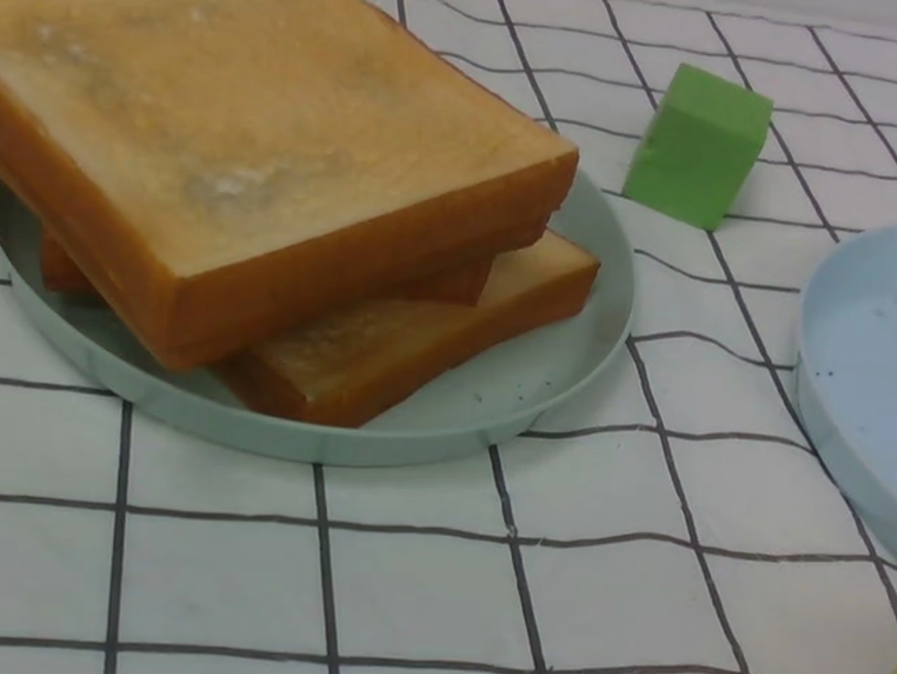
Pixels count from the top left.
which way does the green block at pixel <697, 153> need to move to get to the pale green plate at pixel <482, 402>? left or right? Left.
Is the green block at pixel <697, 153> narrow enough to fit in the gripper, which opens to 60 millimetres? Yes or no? Yes.
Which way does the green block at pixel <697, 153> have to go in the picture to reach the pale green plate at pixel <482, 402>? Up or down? Down.
